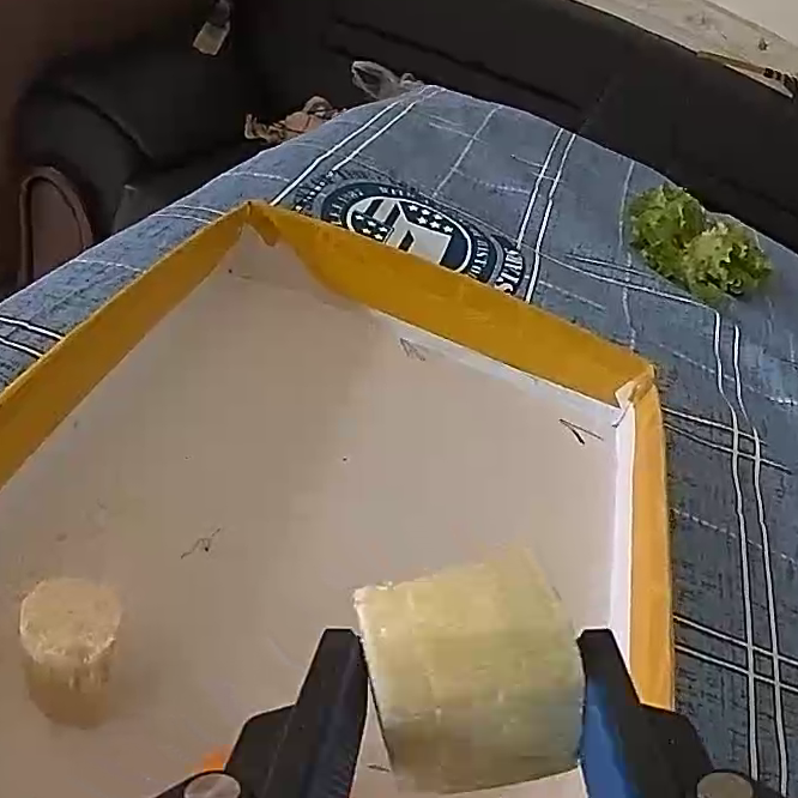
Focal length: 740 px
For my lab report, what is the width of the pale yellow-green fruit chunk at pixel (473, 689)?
roughly 3.1 cm
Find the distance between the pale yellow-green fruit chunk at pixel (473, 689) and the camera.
roughly 10.5 cm
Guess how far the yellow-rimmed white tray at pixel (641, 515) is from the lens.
roughly 29.6 cm
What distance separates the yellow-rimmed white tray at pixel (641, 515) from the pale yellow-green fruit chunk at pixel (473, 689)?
roughly 20.4 cm
